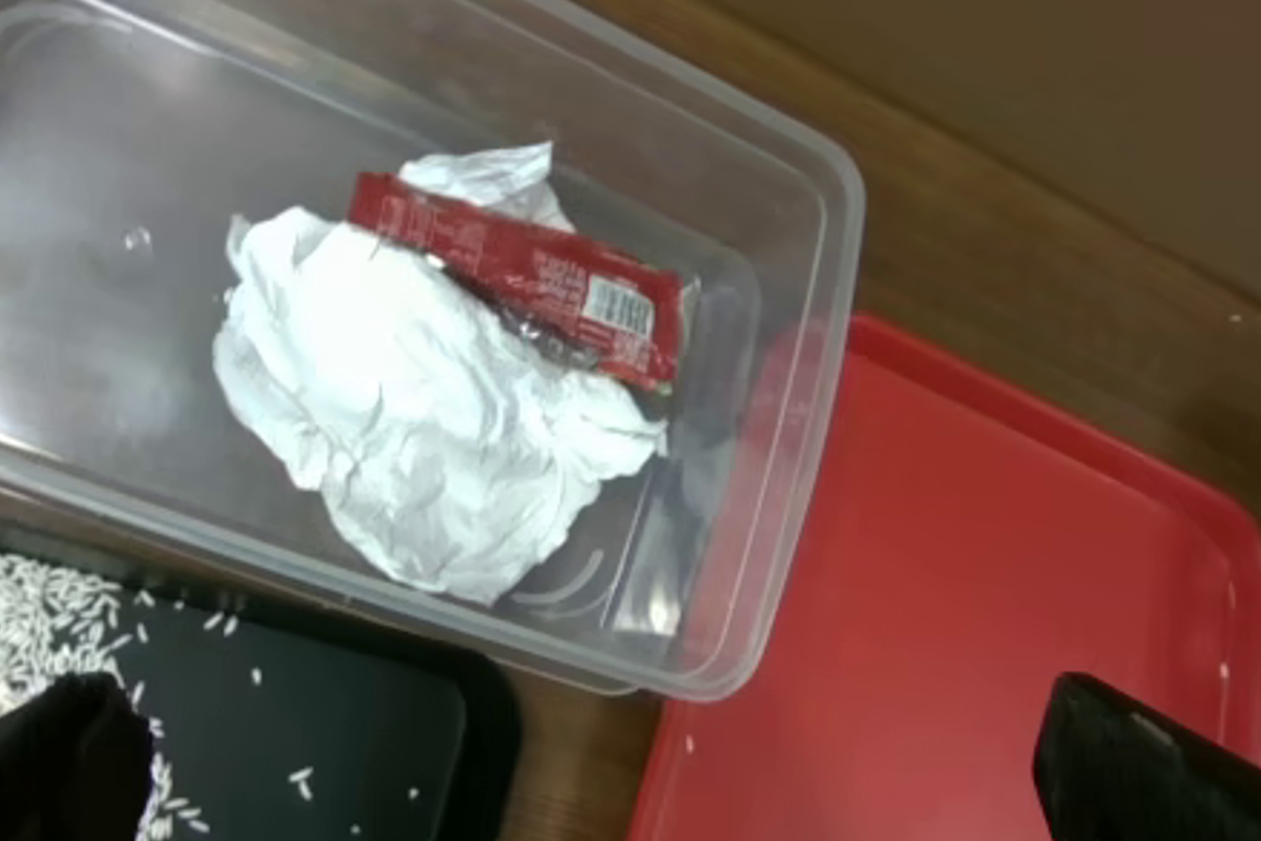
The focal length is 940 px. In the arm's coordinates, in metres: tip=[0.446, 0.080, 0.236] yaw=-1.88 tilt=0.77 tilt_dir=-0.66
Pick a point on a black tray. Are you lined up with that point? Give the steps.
Black tray: pixel (377, 707)
Spot straight below the gripper: (362, 661)
Offset right in the image ≈ 0.007 m
Offset up in the image ≈ -0.015 m
Image right, in the arm's axes = (cos(yaw), sin(yaw)) = (cos(-1.88), sin(-1.88)) = (-0.304, -0.953)
Image up, in the arm's axes = (-sin(yaw), cos(yaw)) = (0.953, -0.304)
Move = offset right * image right + offset up * image up = 0.007 * (-0.304, -0.953) + (-0.015) * (0.953, -0.304) = (-0.016, -0.002) m
Target = tip + move = (0.446, 0.080) + (-0.016, -0.002) = (0.430, 0.078) m
Length of the move = sqrt((-0.016)^2 + (-0.002)^2) = 0.016 m
Lined up (within 0.02 m)? 0.016 < 0.02, so yes
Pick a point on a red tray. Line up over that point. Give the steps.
Red tray: pixel (1015, 558)
Spot straight below the gripper: (362, 661)
Offset right in the image ≈ 0.285 m
Offset up in the image ≈ 0.046 m
Image right, in the arm's axes = (cos(yaw), sin(yaw)) = (cos(-1.88), sin(-1.88)) = (-0.304, -0.953)
Image up, in the arm's axes = (-sin(yaw), cos(yaw)) = (0.953, -0.304)
Move = offset right * image right + offset up * image up = 0.285 * (-0.304, -0.953) + 0.046 * (0.953, -0.304) = (-0.043, -0.286) m
Target = tip + move = (0.446, 0.080) + (-0.043, -0.286) = (0.403, -0.206) m
Length of the move = sqrt((-0.043)^2 + (-0.286)^2) = 0.289 m
Lined up before moving (within 0.02 m)? 0.289 >= 0.02, so no
